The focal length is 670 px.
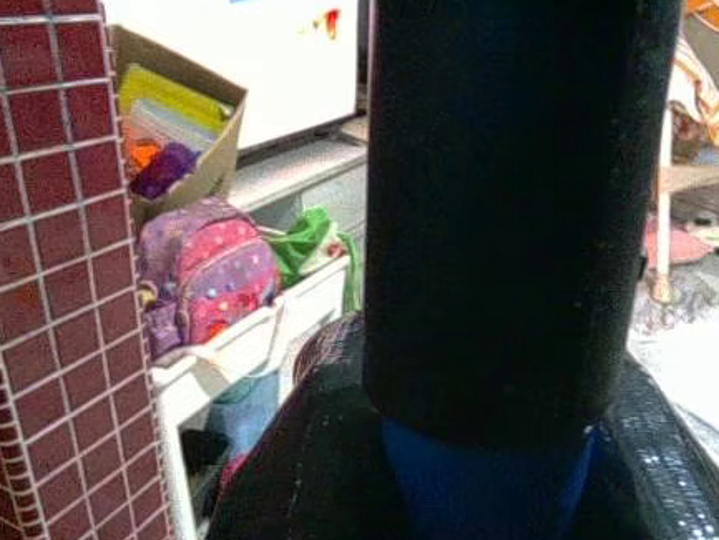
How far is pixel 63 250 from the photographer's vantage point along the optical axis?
0.596m

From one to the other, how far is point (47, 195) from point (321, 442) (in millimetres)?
574

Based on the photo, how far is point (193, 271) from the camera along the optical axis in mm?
874

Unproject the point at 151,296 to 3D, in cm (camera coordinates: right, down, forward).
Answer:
(-25.9, 3.3, 86.1)

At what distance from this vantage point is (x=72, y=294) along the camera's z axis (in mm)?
616

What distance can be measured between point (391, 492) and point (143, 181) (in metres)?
0.948

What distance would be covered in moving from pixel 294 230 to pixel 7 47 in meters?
0.690

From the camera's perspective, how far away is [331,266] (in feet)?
3.645

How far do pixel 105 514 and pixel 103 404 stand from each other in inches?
5.23

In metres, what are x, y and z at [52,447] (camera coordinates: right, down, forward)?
(-0.283, 0.165, 0.634)

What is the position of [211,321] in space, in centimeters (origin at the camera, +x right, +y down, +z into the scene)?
(-19.2, 6.8, 89.6)

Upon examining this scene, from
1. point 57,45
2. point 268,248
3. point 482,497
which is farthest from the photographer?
point 268,248

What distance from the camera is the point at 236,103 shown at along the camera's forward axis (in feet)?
3.648

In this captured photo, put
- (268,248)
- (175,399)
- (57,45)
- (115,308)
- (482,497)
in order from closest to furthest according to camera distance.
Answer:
(482,497) → (57,45) → (115,308) → (175,399) → (268,248)

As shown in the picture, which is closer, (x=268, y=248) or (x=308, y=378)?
(x=308, y=378)

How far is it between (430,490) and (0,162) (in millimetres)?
553

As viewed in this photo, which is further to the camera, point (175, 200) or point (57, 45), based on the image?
point (175, 200)

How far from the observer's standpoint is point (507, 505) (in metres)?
0.059

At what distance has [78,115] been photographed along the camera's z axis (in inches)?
22.80

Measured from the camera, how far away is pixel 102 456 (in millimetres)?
695

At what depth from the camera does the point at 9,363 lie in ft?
1.878

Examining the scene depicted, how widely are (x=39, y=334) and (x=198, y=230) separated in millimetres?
337
